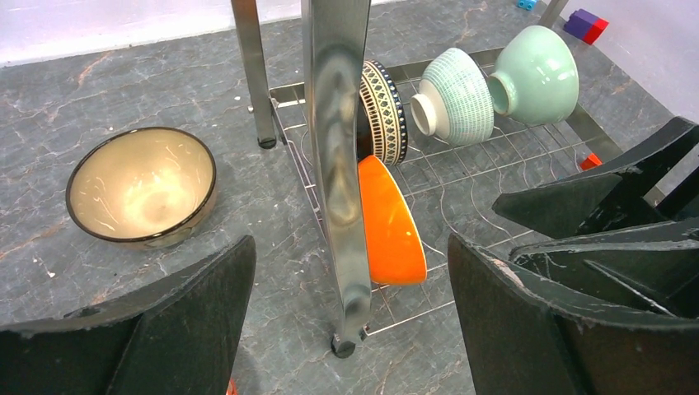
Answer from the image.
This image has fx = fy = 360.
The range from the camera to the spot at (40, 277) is 34.0 cm.
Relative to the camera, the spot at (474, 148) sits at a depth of 48.5 cm.
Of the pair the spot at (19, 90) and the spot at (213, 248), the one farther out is the spot at (19, 90).
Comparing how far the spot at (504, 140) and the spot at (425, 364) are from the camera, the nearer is the spot at (425, 364).
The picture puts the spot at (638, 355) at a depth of 5.0 cm.
